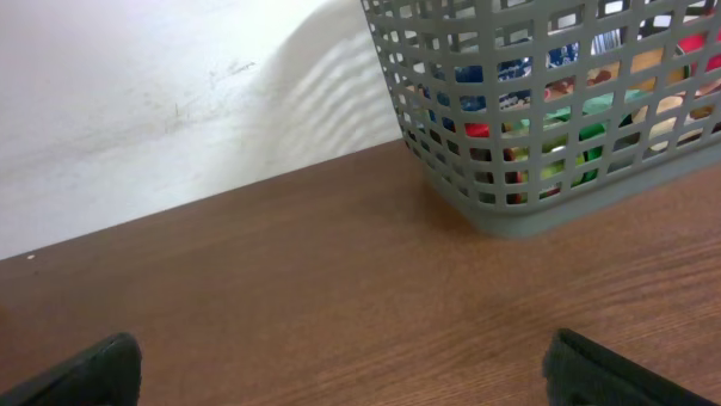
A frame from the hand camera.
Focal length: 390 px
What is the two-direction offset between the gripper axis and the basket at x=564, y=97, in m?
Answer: 0.149 meters to the right, 0.027 meters up.
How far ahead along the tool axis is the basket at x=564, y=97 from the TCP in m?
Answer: 0.214 meters.
